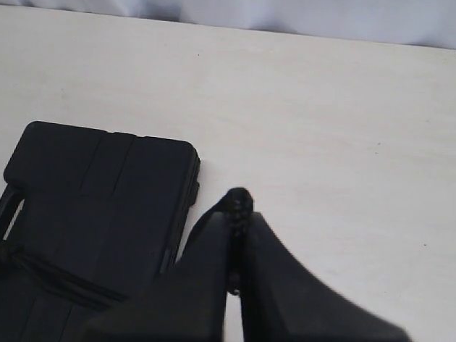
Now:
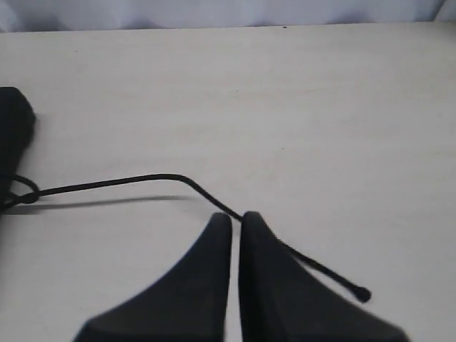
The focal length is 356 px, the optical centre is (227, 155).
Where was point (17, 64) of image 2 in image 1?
[136, 62]
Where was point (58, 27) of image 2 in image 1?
[180, 18]
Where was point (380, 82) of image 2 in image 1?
out of view
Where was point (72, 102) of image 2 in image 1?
[188, 125]
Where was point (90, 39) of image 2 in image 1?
[213, 39]
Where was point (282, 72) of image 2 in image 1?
[443, 127]
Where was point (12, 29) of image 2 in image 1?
[133, 12]
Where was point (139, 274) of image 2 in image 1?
out of view
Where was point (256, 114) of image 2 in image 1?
[399, 186]
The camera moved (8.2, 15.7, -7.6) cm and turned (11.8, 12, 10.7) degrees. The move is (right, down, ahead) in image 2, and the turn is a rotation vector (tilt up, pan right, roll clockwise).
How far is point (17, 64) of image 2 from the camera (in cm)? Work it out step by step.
Same point in image 1: (136, 62)
Lens distortion: small
Corrected for the turn = (136, 62) rotated by (-11.8, -12, -10.7) degrees = (45, 159)
Shift in y = 159 - 64 = 95 px
Pixels from centre = 159 - 155 = 4 px
Depth = (focal length × move down - pixels from centre × move ahead) / shift = (356 × 15.7 - 4 × (-7.6)) / 95 = (5589.2 - (-30.4)) / 95 = 5619.6 / 95 = 59.2 cm
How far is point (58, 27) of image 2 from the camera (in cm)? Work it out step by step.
Same point in image 1: (180, 18)
Lens distortion: small
Corrected for the turn = (180, 18) rotated by (-11.8, -12, -10.7) degrees = (87, 109)
Shift in y = 109 - 27 = 82 px
Pixels from centre = 109 - 155 = -46 px
Depth = (focal length × move down - pixels from centre × move ahead) / shift = (356 × 15.7 - (-46) × (-7.6)) / 82 = (5589.2 - 349.6) / 82 = 5239.6 / 82 = 63.9 cm
